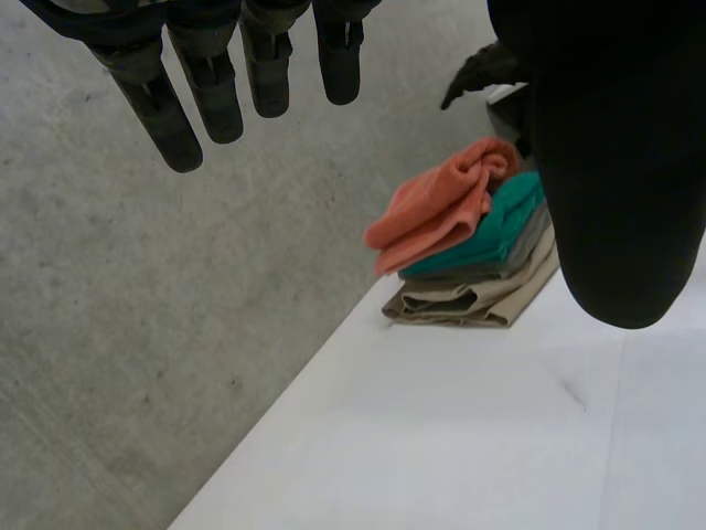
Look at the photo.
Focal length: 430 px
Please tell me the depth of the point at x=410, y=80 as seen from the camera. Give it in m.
Approximately 1.303 m.
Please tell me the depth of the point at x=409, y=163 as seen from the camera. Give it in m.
1.197 m or so.
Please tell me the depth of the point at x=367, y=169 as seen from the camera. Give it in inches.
That's 42.0 in.
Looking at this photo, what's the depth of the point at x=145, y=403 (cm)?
Somewhere near 61.1 cm.
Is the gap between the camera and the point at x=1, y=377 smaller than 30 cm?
No.
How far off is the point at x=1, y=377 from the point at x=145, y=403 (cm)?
I'd say 17.0 cm.
